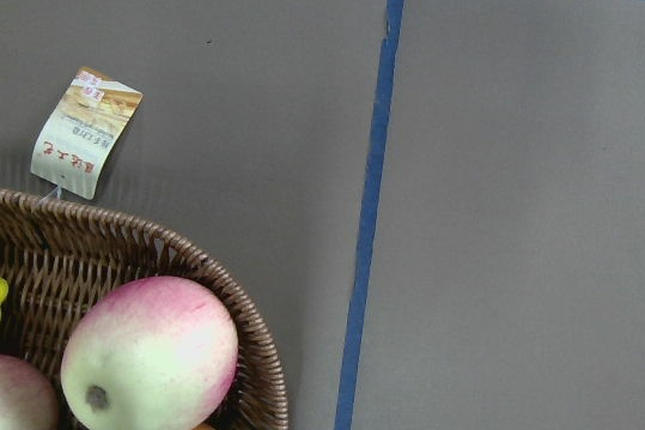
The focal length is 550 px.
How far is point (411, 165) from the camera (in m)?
0.335
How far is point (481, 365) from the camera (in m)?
0.338
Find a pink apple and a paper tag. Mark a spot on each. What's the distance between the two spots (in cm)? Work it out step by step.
Pink apple: pixel (150, 358), depth ≈ 26.0 cm
Paper tag: pixel (91, 115), depth ≈ 33.2 cm
Offset in the image plane ≈ 14.1 cm
Depth offset = 33.2 - 26.0 = 7.2 cm
Distance = √(offset in the image plane² + depth offset²) = √(14.1² + 7.2²) = 15.8 cm
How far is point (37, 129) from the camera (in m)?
0.340
